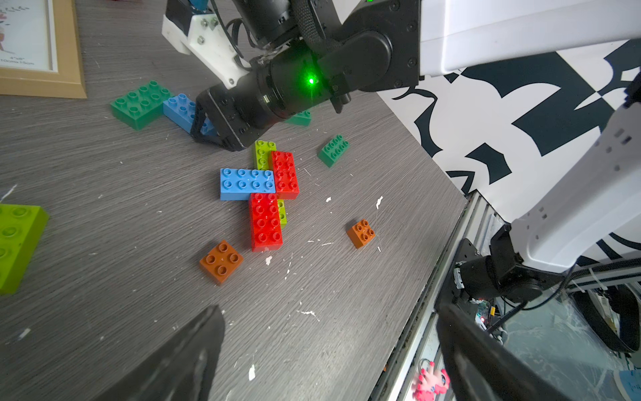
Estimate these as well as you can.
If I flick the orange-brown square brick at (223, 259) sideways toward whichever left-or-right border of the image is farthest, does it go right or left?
right
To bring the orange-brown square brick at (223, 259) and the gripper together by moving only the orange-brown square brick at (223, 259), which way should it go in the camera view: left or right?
right
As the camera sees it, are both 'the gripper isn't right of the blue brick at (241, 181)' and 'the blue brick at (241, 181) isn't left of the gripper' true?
no
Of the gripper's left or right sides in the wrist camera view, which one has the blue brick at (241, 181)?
left
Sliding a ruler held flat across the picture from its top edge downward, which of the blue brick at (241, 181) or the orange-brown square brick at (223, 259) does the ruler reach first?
the blue brick
